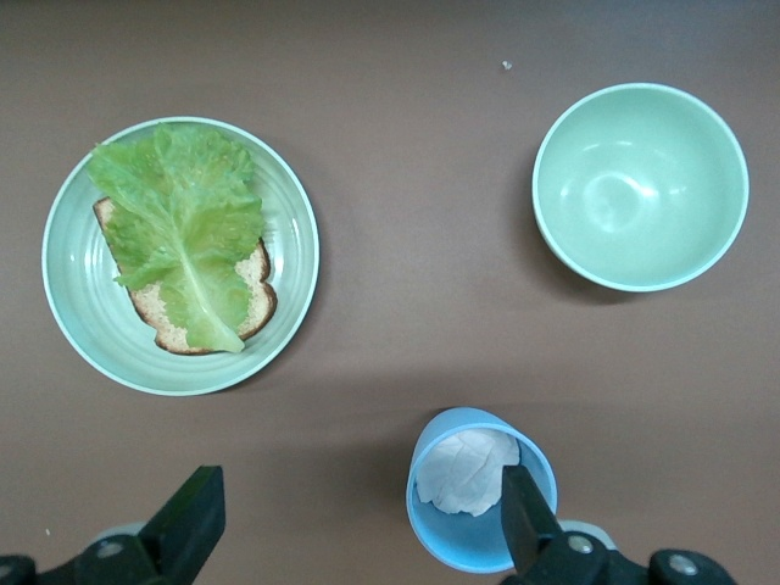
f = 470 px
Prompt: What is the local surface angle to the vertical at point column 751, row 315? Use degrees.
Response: 90°.

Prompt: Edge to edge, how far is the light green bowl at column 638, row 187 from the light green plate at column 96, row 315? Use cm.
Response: 14.6 cm.

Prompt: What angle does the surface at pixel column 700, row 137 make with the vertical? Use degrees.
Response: 31°.

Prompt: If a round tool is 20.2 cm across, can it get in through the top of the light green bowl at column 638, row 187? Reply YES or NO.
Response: NO.

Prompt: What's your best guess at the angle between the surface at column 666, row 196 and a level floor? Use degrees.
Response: 29°.

